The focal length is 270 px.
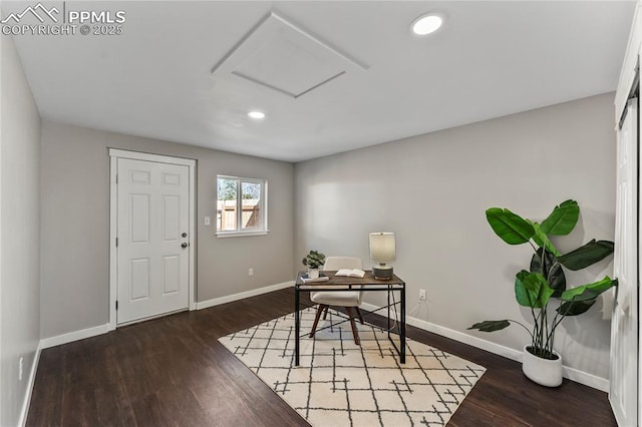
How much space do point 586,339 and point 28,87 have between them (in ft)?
15.6

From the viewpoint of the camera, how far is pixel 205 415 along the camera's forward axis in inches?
72.0

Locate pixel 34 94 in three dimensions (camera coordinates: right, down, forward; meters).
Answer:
(-2.32, -0.96, 2.16)

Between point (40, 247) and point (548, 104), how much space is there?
5.00 m

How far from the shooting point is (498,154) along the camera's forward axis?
2650 mm

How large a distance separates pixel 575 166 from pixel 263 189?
4045 millimetres

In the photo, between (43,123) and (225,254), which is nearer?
(43,123)

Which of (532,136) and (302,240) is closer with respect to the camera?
(532,136)

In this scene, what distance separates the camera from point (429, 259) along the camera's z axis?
3146 millimetres

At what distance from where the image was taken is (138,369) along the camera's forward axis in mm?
2365

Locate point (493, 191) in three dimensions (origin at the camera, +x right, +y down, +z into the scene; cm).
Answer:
(173, -22, 268)

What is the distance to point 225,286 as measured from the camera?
4.12 m

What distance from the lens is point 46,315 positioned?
9.07ft

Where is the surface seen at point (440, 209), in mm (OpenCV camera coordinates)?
(1371, -40, 3057)

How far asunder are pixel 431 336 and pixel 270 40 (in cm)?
318

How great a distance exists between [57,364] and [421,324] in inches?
146

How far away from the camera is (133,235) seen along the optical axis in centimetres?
334

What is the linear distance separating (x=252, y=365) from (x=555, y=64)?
127 inches

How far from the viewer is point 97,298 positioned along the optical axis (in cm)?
308

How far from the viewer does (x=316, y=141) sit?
3.58 metres

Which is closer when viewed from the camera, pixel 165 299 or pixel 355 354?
pixel 355 354

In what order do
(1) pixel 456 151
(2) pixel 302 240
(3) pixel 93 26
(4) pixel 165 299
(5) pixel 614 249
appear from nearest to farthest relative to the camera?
(3) pixel 93 26
(5) pixel 614 249
(1) pixel 456 151
(4) pixel 165 299
(2) pixel 302 240

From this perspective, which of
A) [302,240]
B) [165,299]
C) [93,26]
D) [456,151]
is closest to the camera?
[93,26]
